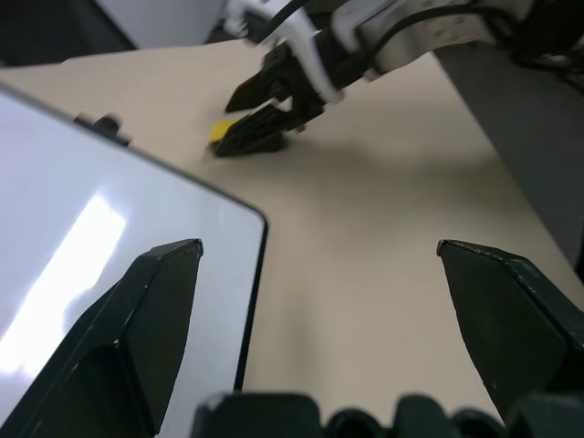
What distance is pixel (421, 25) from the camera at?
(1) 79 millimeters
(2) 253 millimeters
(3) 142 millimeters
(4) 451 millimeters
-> (2)
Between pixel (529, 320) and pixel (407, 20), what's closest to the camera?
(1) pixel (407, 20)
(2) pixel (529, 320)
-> (2)
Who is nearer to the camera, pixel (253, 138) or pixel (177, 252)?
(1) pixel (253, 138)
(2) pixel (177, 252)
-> (2)
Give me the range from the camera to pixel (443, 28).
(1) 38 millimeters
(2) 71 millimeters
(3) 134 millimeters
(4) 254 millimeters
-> (4)
